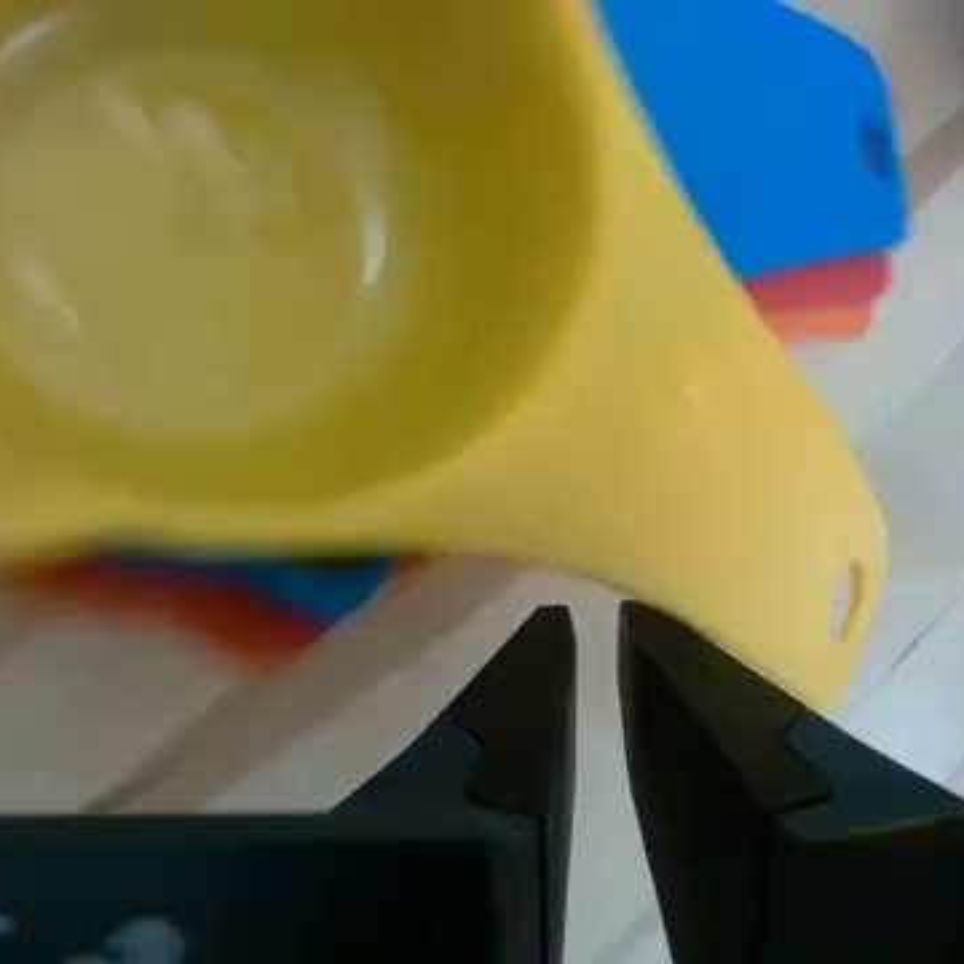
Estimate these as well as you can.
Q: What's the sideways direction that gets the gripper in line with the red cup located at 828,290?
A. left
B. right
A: B
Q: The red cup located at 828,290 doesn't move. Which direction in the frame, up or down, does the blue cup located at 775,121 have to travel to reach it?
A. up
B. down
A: B
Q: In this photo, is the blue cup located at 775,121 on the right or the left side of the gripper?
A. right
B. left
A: A
